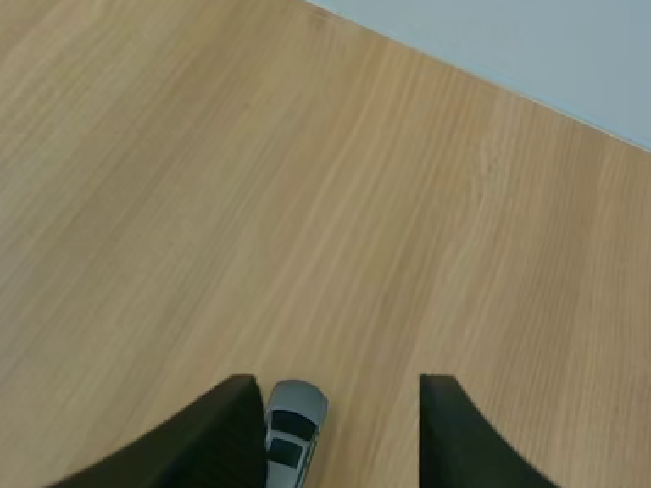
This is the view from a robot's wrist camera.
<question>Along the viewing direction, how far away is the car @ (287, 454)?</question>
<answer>11.1 in or so.</answer>
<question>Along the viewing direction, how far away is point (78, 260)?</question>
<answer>13.2 in or so.</answer>
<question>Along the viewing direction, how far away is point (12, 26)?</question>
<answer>15.6 in or so.</answer>
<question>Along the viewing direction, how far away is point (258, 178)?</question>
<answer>14.7 in or so.</answer>
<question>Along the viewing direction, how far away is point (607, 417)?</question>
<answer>13.2 in or so.</answer>
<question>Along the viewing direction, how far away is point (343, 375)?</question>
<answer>12.9 in or so.</answer>
